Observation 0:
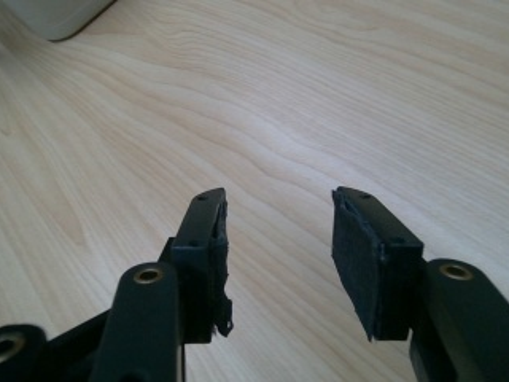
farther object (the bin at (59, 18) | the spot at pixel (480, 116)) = bin at (59, 18)
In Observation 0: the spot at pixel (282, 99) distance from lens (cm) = 23
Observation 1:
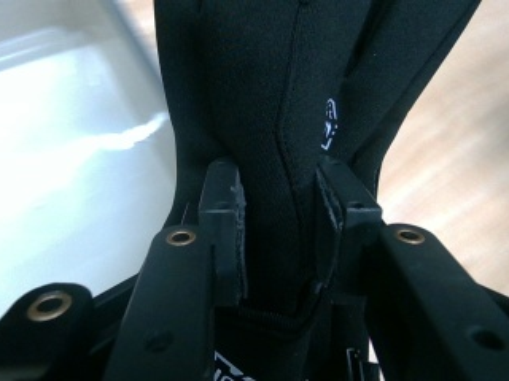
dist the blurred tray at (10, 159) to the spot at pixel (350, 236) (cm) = 25
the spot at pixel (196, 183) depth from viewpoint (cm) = 11
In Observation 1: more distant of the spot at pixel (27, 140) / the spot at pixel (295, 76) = spot at pixel (27, 140)
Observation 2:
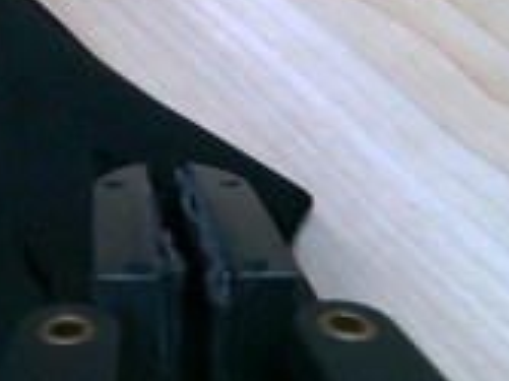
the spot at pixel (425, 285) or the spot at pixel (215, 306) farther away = spot at pixel (425, 285)
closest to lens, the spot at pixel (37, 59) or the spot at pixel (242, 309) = spot at pixel (242, 309)
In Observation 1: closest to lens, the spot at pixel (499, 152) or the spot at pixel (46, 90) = spot at pixel (46, 90)
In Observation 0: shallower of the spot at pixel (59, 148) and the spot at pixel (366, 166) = spot at pixel (366, 166)
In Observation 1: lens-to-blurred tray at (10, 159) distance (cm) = 24
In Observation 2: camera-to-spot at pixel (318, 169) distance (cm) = 17
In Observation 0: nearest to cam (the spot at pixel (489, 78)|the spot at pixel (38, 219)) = spot at pixel (489, 78)
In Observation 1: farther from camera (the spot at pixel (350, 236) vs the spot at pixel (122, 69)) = spot at pixel (122, 69)
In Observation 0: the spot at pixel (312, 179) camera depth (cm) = 20
